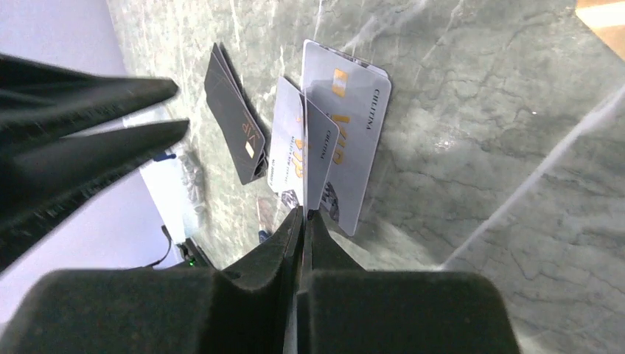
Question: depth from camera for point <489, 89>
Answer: That's 9.2 centimetres.

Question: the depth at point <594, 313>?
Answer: It's 8.8 centimetres away.

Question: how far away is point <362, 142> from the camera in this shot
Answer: I'd estimate 14.0 centimetres.

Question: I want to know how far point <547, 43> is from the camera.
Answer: 7.8 centimetres, roughly.

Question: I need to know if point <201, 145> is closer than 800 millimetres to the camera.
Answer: Yes

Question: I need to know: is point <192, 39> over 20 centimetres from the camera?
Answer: Yes

